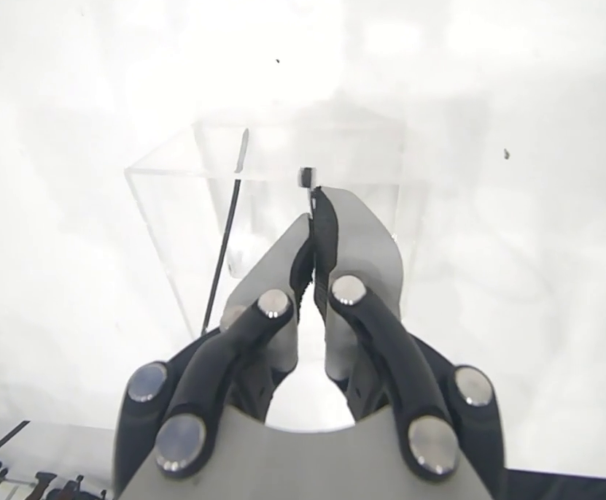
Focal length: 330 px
Query: How far does pixel (90, 357) lie from the point of view of this shot? Tell me briefly.
Result: Its depth is about 30.0 centimetres.
Query: Now find how far pixel (62, 292) is from pixel (3, 221). Tell me briefly.
Result: About 6.0 centimetres apart.
Query: How much farther into the scene does pixel (3, 221) lie than pixel (512, 60)? Tell me briefly.
Result: The gap is 11.2 centimetres.
Query: depth check: pixel (62, 292) vs pixel (579, 407), which is farther
Tell me briefly.
Result: Pixel (62, 292), I'd say.
Query: Depth of pixel (157, 38) from the viewer? Tell me briefly.
Result: The depth is 11.4 centimetres.
Query: Q: distance between pixel (157, 38) and pixel (90, 357)? Tell me briefly.
Result: About 27.3 centimetres apart.
Query: how far is pixel (512, 60) from pixel (439, 370) in real life
Tell me briefly.
Result: The distance is about 9.7 centimetres.
Query: Where along the depth axis is pixel (439, 370), counting from the camera? Tell me briefly.
Result: 7.6 centimetres, roughly.
